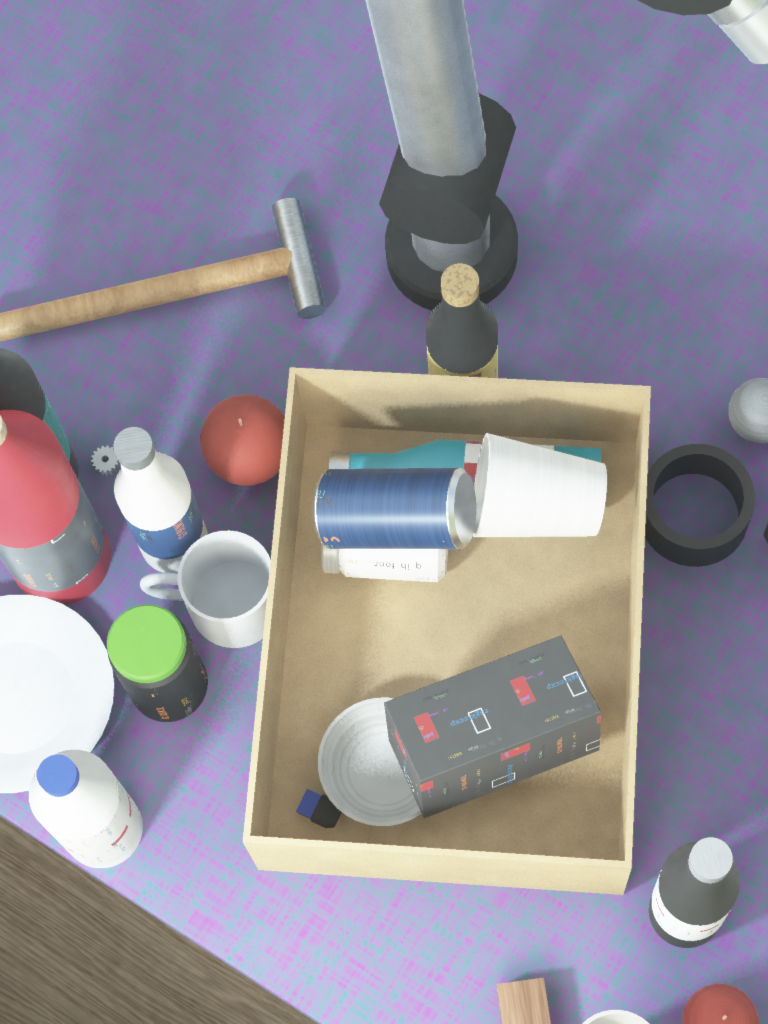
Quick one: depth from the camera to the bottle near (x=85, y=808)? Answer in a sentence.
From the viewpoint of this photo, the bottle near (x=85, y=808) is 1.68m away.
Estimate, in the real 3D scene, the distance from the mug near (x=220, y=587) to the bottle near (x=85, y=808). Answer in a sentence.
The Euclidean distance from the mug near (x=220, y=587) to the bottle near (x=85, y=808) measures 0.29m.
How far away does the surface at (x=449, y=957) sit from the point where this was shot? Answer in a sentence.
The camera's distance to the surface at (x=449, y=957) comes out to 1.79m.
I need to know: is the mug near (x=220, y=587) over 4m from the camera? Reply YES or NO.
NO.
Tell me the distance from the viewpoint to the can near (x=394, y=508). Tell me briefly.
The camera is separated from the can near (x=394, y=508) by 1.77m.
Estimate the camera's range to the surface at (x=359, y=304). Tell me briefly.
From the lens, the surface at (x=359, y=304) is about 1.99m away.
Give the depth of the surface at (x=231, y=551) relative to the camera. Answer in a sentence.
The picture puts the surface at (x=231, y=551) at a depth of 1.88m.
